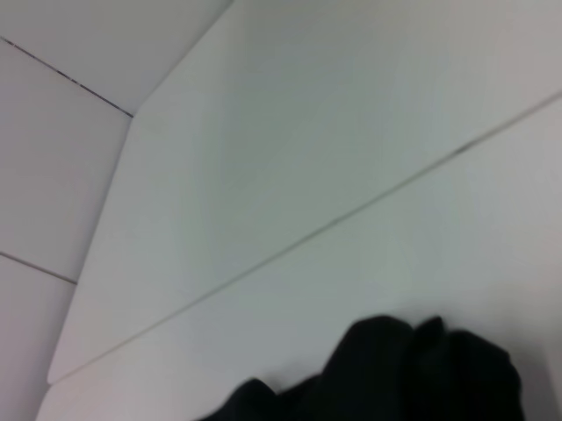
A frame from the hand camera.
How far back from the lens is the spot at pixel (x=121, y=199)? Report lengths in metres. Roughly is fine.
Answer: 0.92 m, roughly.
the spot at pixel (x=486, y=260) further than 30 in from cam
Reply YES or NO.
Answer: NO
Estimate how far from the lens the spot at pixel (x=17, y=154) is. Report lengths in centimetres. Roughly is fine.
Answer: 93 cm or so.
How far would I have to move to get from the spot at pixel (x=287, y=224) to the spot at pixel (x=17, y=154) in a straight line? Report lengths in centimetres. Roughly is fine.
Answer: Roughly 66 cm in a straight line.
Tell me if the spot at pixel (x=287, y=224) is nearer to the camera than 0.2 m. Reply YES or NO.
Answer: NO
